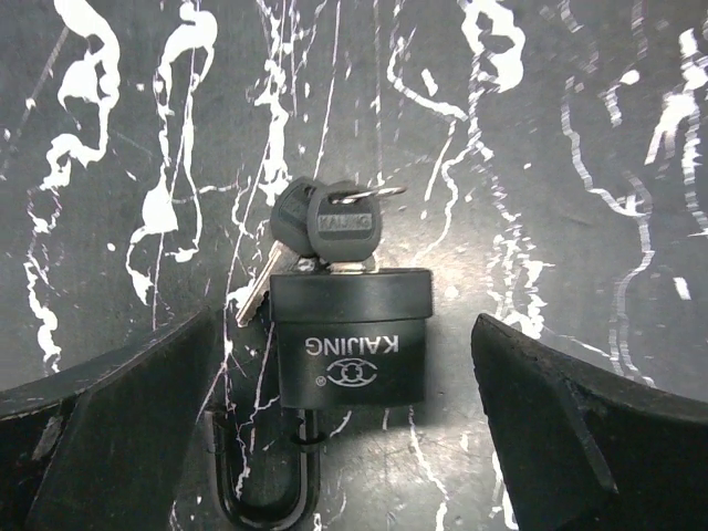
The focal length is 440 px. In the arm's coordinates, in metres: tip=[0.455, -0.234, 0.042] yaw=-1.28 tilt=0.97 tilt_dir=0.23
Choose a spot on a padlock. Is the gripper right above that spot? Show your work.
Padlock: pixel (350, 331)
Spot straight below the gripper: (340, 323)
Gap right in the image: about 0.004 m
Gap up in the image: about -0.002 m
Image right, in the arm's axes = (cos(yaw), sin(yaw)) = (cos(-1.28), sin(-1.28)) = (0.287, -0.958)
Image up, in the arm's axes = (-sin(yaw), cos(yaw)) = (0.958, 0.287)
Move = gap right * image right + gap up * image up = 0.004 * (0.287, -0.958) + (-0.002) * (0.958, 0.287) = (-0.001, -0.004) m
New position = tip + move = (0.455, -0.234) + (-0.001, -0.004) = (0.454, -0.238) m
Distance to move = sqrt((-0.001)^2 + (-0.004)^2) = 0.004 m
Lined up (within 0.02 m)? 0.004 < 0.02, so yes
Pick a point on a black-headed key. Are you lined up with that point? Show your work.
Black-headed key: pixel (343, 229)
Spot straight below the gripper: (340, 323)
Gap right in the image: about 0.002 m
Gap up in the image: about 0.033 m
Image right, in the arm's axes = (cos(yaw), sin(yaw)) = (cos(-1.28), sin(-1.28)) = (0.287, -0.958)
Image up, in the arm's axes = (-sin(yaw), cos(yaw)) = (0.958, 0.287)
Move = gap right * image right + gap up * image up = 0.002 * (0.287, -0.958) + 0.033 * (0.958, 0.287) = (0.032, 0.008) m
New position = tip + move = (0.455, -0.234) + (0.032, 0.008) = (0.487, -0.226) m
Distance to move = sqrt(0.032^2 + 0.008^2) = 0.033 m
Lined up (within 0.02 m)? 0.033 >= 0.02, so no
